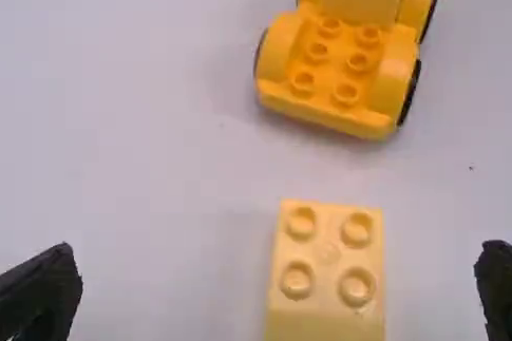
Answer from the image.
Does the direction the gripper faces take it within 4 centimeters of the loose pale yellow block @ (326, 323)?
yes
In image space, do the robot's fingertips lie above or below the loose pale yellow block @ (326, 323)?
above
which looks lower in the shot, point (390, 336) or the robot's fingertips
point (390, 336)
